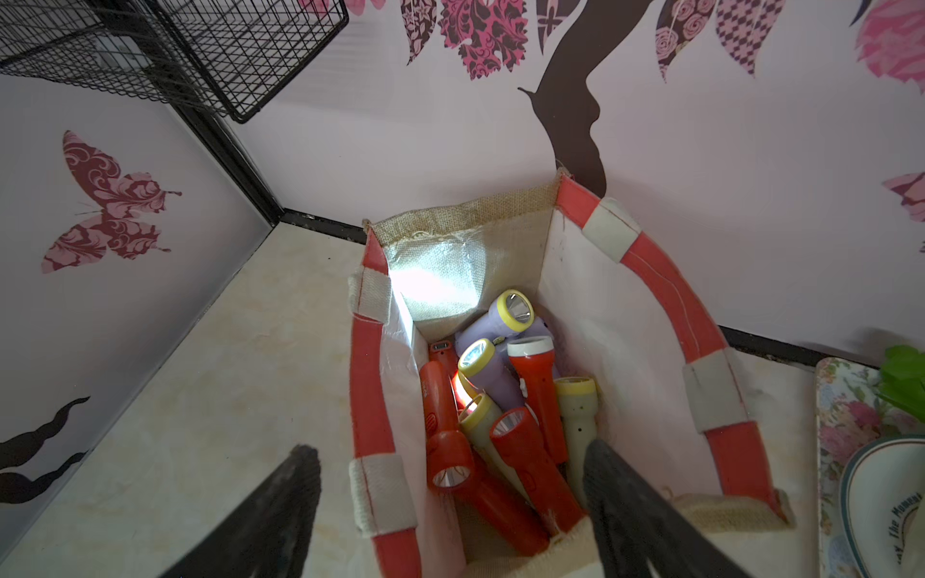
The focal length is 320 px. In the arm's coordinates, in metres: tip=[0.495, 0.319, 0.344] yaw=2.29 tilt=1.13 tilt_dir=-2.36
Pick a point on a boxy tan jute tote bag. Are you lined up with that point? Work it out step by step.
Boxy tan jute tote bag: at (371, 401)
Where the gripper would land if lowered vertically: (493, 522)
Offset right in the image ≈ -0.068 m
Offset up in the image ≈ 0.053 m
Image right, in the arm's axes = (cos(yaw), sin(yaw)) = (cos(2.29), sin(2.29)) = (-0.659, 0.752)
Image up, in the arm's axes = (-sin(yaw), cos(yaw)) = (-0.752, -0.659)
Move = offset right * image right + offset up * image up = -0.068 * (-0.659, 0.752) + 0.053 * (-0.752, -0.659) = (0.005, -0.086) m
New position = tip + move = (0.495, 0.319) + (0.005, -0.086) = (0.500, 0.233) m
Distance to move = sqrt(0.005^2 + (-0.086)^2) = 0.086 m
Lined up (within 0.02 m)? 0.086 >= 0.02, so no
